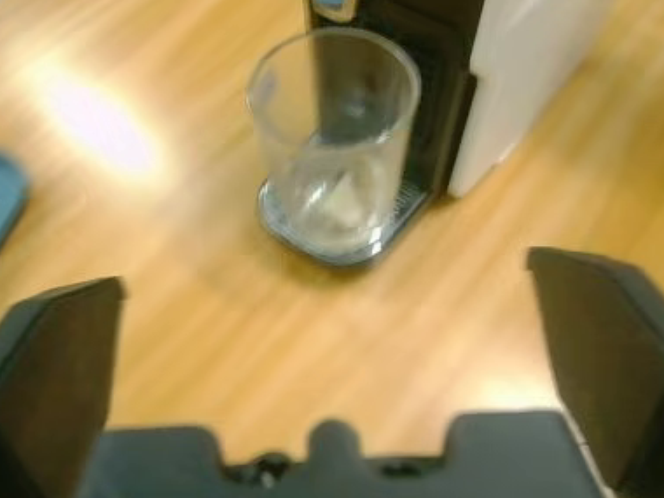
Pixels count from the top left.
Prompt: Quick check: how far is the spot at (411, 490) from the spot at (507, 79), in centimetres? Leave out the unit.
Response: 25.0

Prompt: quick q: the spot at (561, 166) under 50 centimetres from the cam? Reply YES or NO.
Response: YES

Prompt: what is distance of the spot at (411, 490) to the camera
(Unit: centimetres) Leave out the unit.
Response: 4.9

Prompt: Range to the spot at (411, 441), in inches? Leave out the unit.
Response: 10.1

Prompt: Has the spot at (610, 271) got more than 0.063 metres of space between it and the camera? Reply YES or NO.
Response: YES

